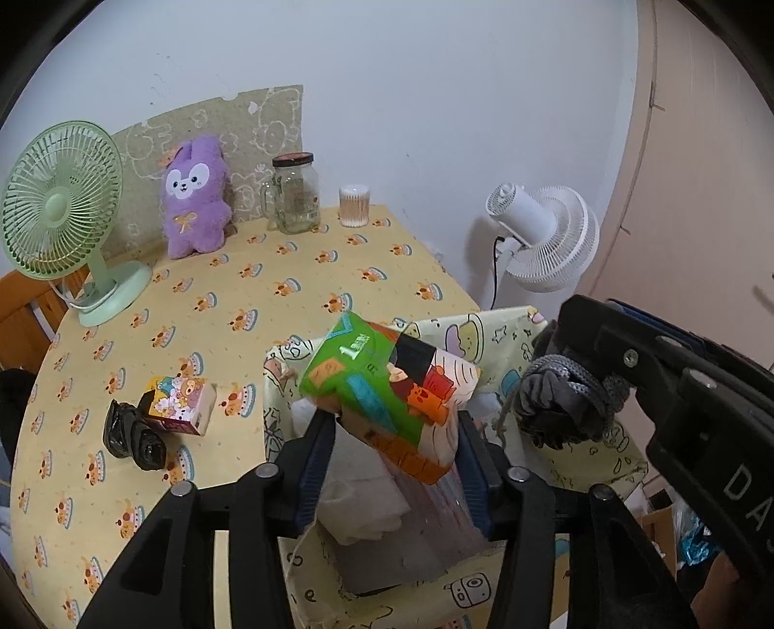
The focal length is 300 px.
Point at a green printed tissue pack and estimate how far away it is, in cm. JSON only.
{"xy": [396, 389], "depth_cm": 10.6}
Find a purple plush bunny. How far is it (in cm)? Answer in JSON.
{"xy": [197, 215], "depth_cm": 39.7}
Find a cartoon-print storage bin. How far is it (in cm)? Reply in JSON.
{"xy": [496, 339], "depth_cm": 21.2}
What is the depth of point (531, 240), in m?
0.61
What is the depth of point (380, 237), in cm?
49.0
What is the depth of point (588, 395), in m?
0.08
